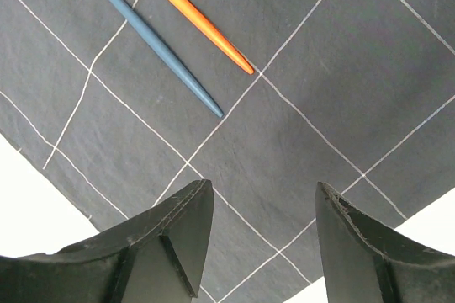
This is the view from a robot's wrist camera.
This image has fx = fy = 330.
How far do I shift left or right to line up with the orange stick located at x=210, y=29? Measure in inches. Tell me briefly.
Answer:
Around 1.5in left.
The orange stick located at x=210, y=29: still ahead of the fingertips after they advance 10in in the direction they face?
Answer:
no
